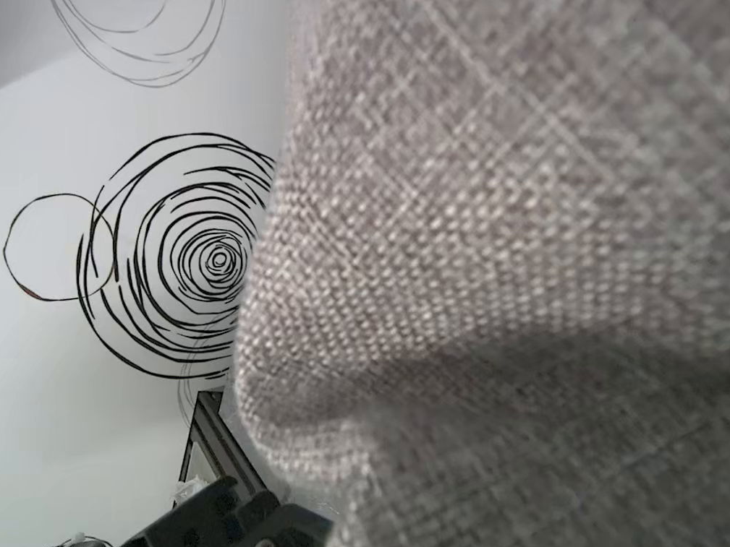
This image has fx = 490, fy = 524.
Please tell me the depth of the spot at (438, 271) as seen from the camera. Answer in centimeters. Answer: 6.4 centimeters or so.
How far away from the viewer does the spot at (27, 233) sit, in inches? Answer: Depth: 20.5 inches.
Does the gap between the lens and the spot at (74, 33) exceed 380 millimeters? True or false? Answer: True.
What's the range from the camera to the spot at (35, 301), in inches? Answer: Around 21.2 inches.
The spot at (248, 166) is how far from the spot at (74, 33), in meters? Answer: Just about 0.230 meters.
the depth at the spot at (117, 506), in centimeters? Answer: Roughly 63.5 centimeters.
